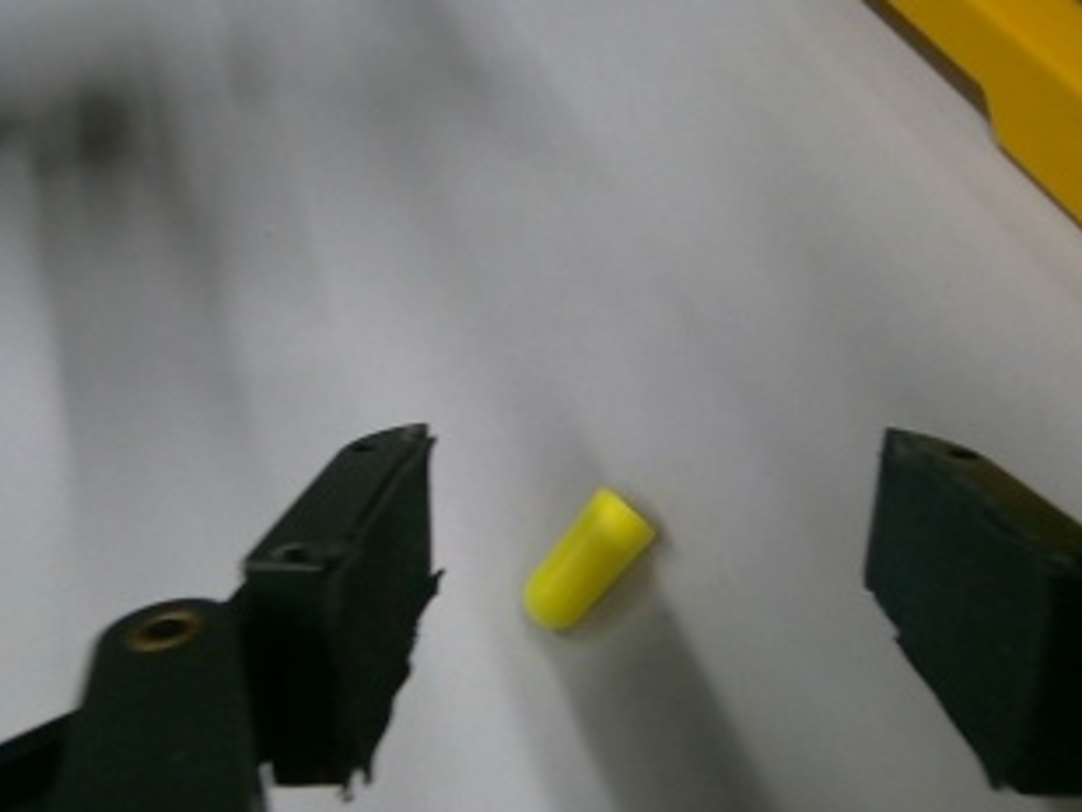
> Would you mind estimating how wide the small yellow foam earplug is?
Best guess: 1.2 cm.
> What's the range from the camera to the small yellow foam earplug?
Looks like 12.8 cm.
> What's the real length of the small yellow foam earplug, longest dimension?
Maybe 2.6 cm.
